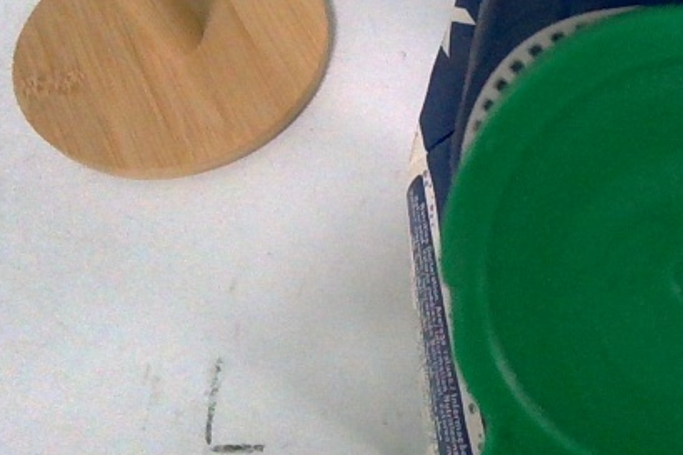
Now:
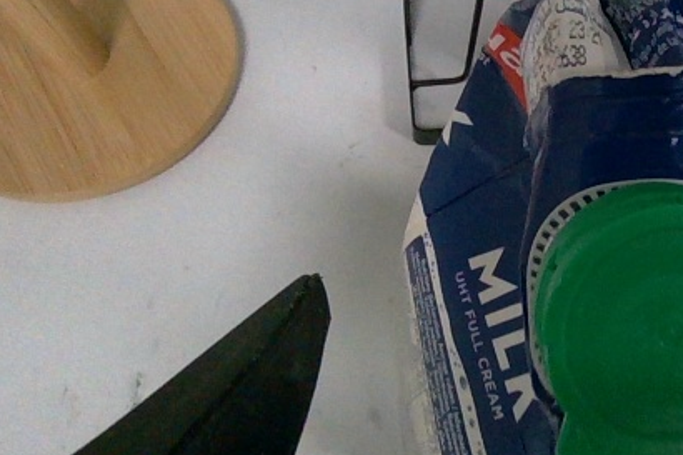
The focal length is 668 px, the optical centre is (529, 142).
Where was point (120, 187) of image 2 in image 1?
[208, 166]
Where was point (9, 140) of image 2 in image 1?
[105, 114]
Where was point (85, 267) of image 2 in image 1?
[171, 245]
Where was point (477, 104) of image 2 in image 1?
moved
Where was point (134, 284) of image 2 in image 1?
[216, 265]
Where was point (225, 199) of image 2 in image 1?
[310, 183]
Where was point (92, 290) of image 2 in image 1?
[176, 269]
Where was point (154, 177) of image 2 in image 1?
[240, 158]
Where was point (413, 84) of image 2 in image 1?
hidden
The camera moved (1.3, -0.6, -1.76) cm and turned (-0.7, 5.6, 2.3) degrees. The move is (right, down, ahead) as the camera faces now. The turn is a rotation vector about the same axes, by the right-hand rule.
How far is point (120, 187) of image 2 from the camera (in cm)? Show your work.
Same point in image 1: (208, 166)
Lens distortion: small
With the camera's turn undone = (208, 166) rotated by (0.7, -5.6, -2.3) degrees = (125, 174)
Disparity in y = 174 - 187 = -13 px
Pixels from centre = 174 - 142 = 32 px
Depth = (focal length · move down - pixels from centre · move ahead) / disparity = (668 · (-0.6) - 32 · (-1.76)) / (-13) = (-400.8 - (-56.32)) / (-13) = -344.48 / (-13) = 26.5 cm
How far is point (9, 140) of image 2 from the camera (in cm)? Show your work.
Same point in image 1: (105, 114)
Lens distortion: too large to triangulate
Depth ≈ 26.3 cm
